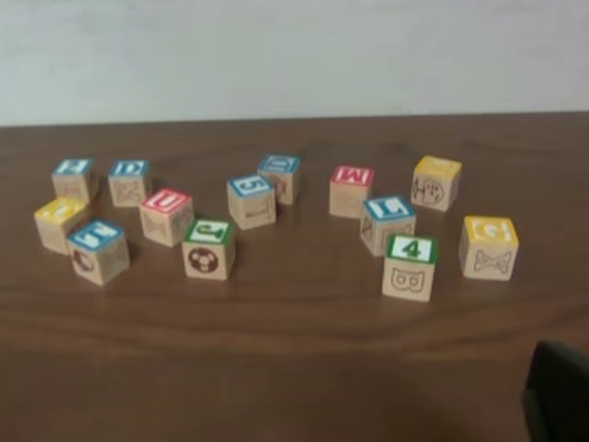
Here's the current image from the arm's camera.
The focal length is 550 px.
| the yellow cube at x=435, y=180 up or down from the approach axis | down |
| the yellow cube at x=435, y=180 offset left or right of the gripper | right: 15.6 cm |
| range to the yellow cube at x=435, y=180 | 42.9 cm |
